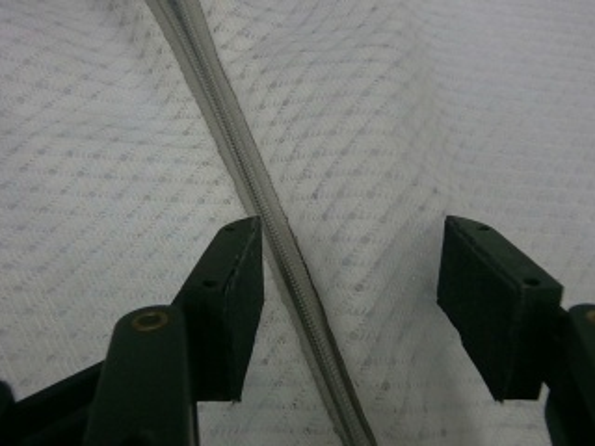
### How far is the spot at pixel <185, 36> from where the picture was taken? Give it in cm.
About 13.7 cm.

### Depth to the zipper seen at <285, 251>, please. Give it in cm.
About 11.9 cm.

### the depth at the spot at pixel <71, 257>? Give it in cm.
About 11.4 cm.

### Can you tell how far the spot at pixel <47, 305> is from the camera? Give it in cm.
About 10.9 cm.

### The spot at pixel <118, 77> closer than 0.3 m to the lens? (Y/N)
Y.

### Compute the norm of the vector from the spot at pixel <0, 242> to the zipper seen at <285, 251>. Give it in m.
About 0.077 m.

